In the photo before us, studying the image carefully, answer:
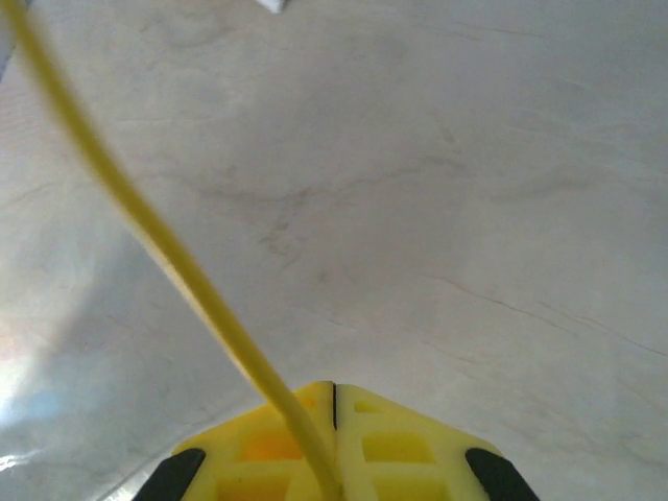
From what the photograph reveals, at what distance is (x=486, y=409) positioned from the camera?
18.4cm

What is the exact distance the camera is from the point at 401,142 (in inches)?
8.74

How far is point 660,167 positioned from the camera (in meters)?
0.167

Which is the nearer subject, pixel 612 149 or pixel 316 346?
pixel 612 149

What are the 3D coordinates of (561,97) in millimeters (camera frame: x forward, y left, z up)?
(188, -107, 71)

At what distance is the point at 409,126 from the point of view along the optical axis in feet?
0.725

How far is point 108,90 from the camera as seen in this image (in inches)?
14.25

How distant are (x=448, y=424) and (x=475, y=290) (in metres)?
0.064

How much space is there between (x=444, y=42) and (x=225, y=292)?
195 millimetres

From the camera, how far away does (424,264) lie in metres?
0.207

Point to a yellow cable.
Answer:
(158, 230)

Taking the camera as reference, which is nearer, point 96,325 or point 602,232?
point 602,232

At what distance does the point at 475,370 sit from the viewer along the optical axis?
189 millimetres

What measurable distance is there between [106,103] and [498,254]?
34.9 cm

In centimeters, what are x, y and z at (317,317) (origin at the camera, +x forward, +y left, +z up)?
(23.1, 0.6, -3.7)

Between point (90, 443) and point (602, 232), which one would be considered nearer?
point (602, 232)

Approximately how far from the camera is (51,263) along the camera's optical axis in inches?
14.37

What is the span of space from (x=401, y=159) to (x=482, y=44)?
0.231 feet
